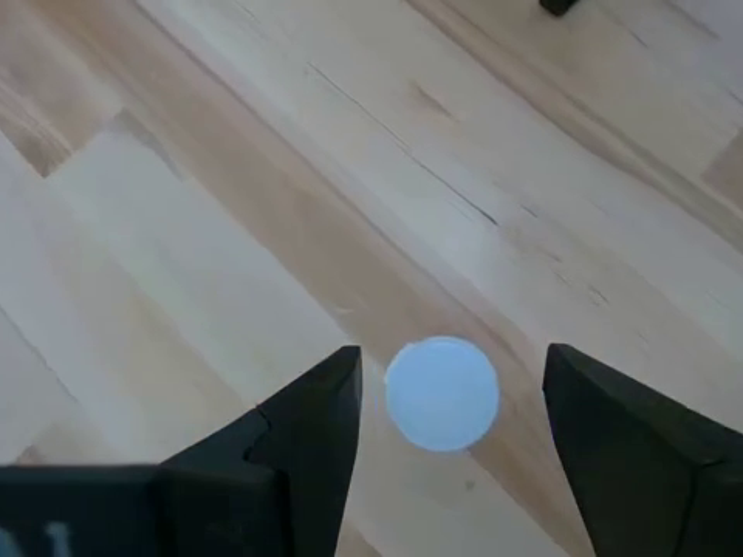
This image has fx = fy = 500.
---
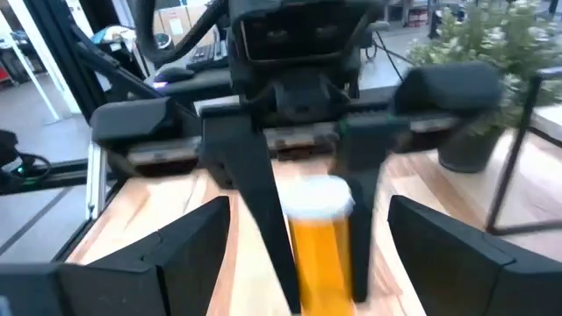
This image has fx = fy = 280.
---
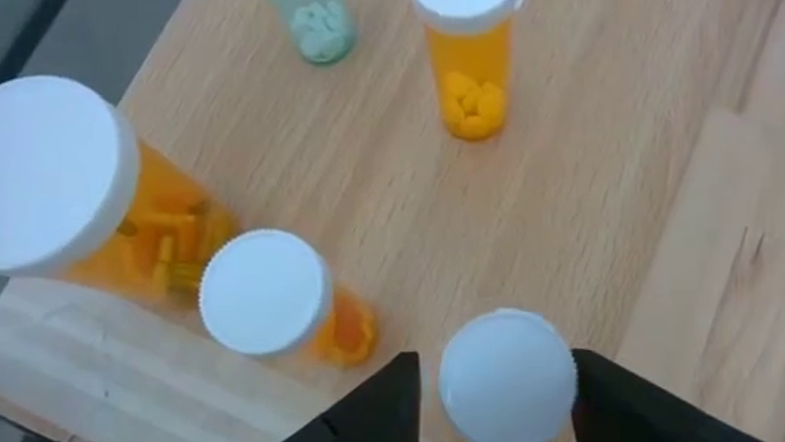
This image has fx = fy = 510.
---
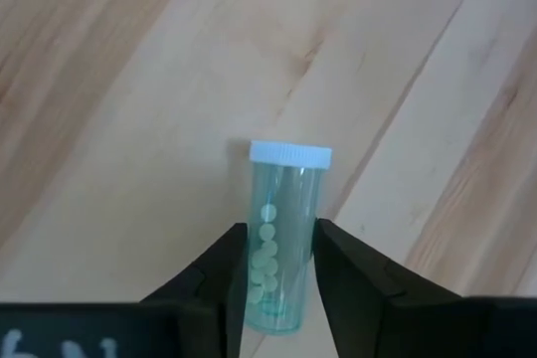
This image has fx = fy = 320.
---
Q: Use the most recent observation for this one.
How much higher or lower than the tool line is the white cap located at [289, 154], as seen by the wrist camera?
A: Should be 0.027 m up.
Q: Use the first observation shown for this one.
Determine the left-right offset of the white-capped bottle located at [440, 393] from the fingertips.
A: For the white-capped bottle located at [440, 393]: 0.004 m left.
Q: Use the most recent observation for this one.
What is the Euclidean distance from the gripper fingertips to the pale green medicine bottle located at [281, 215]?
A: Estimated at 0.006 m.
